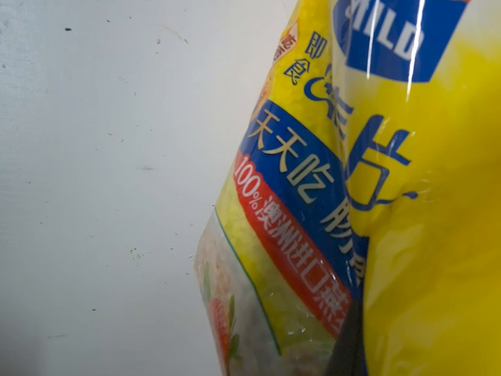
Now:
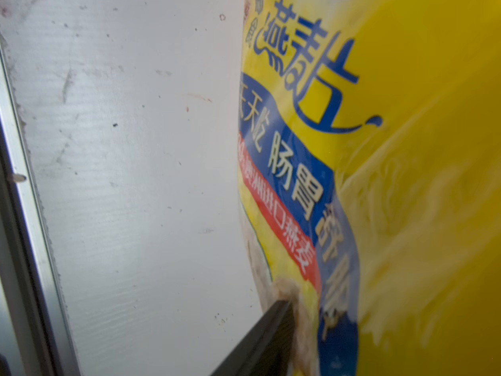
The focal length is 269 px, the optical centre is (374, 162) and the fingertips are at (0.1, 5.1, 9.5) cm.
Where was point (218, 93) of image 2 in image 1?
[198, 38]
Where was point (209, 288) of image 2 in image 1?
[132, 223]
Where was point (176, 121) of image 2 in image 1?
[143, 50]
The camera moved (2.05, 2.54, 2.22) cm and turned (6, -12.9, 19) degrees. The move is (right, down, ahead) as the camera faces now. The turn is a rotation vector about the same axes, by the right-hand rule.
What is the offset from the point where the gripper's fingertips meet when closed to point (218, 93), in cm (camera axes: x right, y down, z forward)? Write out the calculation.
Match in image 1: (198, 38)
Lens distortion: small
Corrected for the turn = (198, 38) rotated by (-6, 12.9, -19) degrees = (256, 127)
Parallax in x = 256 - 218 = 38 px
Pixels from centre = 256 - 374 = -118 px
Depth = (focal length * move right - pixels from centre * move ahead) / parallax = (269 * 2.05 - (-118) * 2.22) / 38 = (551.45 - (-261.96)) / 38 = 813.41 / 38 = 21.4 cm
Right of the camera ≈ -12.4 cm
Down from the camera ≈ -5.1 cm
From the fingertips = (right, down, depth) - fingertips = (-12.4, -5.1, 21.4) - (0.1, 5.1, 9.5) = (-12.5, -10.2, 11.9) cm
Between the fingers? no
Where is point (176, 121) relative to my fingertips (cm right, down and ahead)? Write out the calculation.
Match in image 1: (143, 50)
Lens distortion: small
Corrected for the turn = (143, 50) rotated by (-6, 12.9, -19) degrees = (221, 153)
Parallax in x = 221 - 176 = 45 px
Pixels from centre = 221 - 374 = -153 px
Depth = (focal length * move right - pixels from centre * move ahead) / parallax = (269 * 2.05 - (-153) * 2.22) / 45 = (551.45 - (-339.66)) / 45 = 891.11 / 45 = 19.8 cm
Right of the camera ≈ -14.6 cm
Down from the camera ≈ -2.8 cm
From the fingertips = (right, down, depth) - fingertips = (-14.6, -2.8, 19.8) - (0.1, 5.1, 9.5) = (-14.7, -7.9, 10.3) cm
Between the fingers? no
